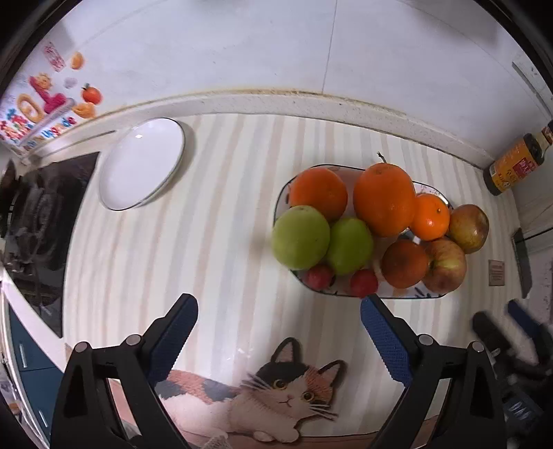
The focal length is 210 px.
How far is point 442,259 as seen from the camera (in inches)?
7.12

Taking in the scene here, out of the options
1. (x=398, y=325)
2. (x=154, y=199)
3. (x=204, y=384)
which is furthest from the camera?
(x=154, y=199)

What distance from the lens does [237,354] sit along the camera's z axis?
219mm

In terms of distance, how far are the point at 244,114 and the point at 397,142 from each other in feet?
0.869

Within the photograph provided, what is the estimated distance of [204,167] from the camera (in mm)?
285

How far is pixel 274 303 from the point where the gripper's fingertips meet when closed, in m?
0.114

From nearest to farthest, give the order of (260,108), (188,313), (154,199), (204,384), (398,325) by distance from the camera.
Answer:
(398,325) → (188,313) → (204,384) → (154,199) → (260,108)

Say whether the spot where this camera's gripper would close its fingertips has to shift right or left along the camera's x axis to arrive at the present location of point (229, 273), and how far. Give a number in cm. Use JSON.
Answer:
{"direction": "left", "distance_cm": 5.8}

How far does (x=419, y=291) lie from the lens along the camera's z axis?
212mm

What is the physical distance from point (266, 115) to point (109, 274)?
35.7cm

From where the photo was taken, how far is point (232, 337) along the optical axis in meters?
0.225

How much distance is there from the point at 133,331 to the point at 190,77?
0.388m

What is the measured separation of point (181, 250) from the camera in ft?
0.833

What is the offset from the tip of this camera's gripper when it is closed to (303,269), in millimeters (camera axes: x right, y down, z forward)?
(24, -1, 67)

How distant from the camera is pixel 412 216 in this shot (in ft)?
0.641

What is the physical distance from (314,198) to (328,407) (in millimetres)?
256

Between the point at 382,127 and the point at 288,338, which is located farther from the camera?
the point at 382,127

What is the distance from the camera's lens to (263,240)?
255 millimetres

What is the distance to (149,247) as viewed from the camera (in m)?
0.255

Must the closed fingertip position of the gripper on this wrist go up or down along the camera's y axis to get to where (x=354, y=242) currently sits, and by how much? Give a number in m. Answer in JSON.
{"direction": "up", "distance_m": 0.027}

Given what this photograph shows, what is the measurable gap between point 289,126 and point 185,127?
180 mm

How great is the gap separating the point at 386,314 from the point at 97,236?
1.306ft

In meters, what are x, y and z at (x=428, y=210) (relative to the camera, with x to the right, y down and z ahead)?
(0.182, -0.029, 0.209)

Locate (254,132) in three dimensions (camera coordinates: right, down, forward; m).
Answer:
(-0.037, -0.157, 0.300)

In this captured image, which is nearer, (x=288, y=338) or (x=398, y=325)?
(x=398, y=325)

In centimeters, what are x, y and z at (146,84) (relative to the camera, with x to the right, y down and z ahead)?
(-22.7, -25.8, 24.2)

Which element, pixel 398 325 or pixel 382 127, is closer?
pixel 398 325
